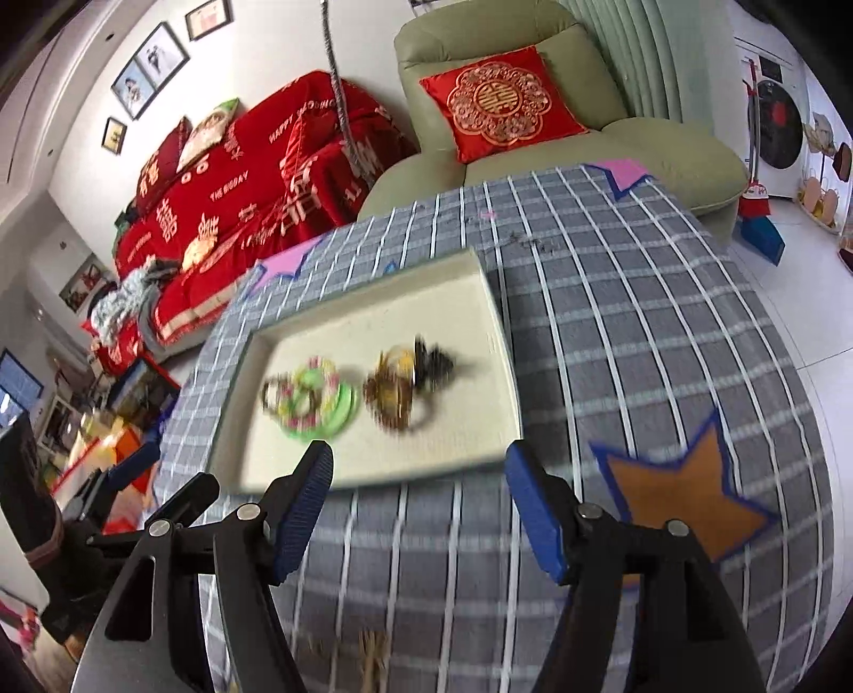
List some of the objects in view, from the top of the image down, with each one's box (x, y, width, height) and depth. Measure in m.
- red square pillow: [420, 46, 168, 117], 0.707 m
- red covered sofa: [96, 71, 318, 304], 1.283 m
- white shallow box: [207, 251, 314, 243], 0.310 m
- black hair clip: [414, 336, 40, 56], 0.247 m

